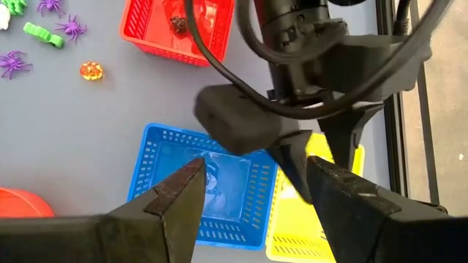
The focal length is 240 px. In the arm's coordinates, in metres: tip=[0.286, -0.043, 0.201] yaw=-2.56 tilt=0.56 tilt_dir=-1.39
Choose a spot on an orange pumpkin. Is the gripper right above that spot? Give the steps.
Orange pumpkin: pixel (91, 71)
Spot straight below the gripper: (203, 168)
Error right in the picture ≈ -0.135 m
Error up in the picture ≈ 0.111 m
Picture right, in the arm's axes = (cos(yaw), sin(yaw)) = (cos(-2.56), sin(-2.56)) = (-0.836, -0.549)
Picture up, in the arm's axes = (-sin(yaw), cos(yaw)) = (0.549, -0.836)
Move = error right × picture right + error up × picture up = -0.135 × (-0.836, -0.549) + 0.111 × (0.549, -0.836) = (0.174, -0.019) m
New position = tip + move = (0.286, -0.043) + (0.174, -0.019) = (0.460, -0.062) m
Distance to move = √(0.174² + (-0.019)²) = 0.175 m
Lined up (within 0.02 m)? 0.175 ≥ 0.02, so no
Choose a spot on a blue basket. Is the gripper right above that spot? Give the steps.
Blue basket: pixel (212, 182)
Spot straight below the gripper: (203, 168)
Error right in the picture ≈ 0.013 m
Error up in the picture ≈ -0.018 m
Picture right, in the arm's axes = (cos(yaw), sin(yaw)) = (cos(-2.56), sin(-2.56)) = (-0.836, -0.549)
Picture up, in the arm's axes = (-sin(yaw), cos(yaw)) = (0.549, -0.836)
Move = error right × picture right + error up × picture up = 0.013 × (-0.836, -0.549) + (-0.018) × (0.549, -0.836) = (-0.021, 0.008) m
New position = tip + move = (0.286, -0.043) + (-0.021, 0.008) = (0.265, -0.035) m
Distance to move = √((-0.021)² + 0.008²) = 0.022 m
Lined up (within 0.02 m)? 0.022 ≥ 0.02, so no
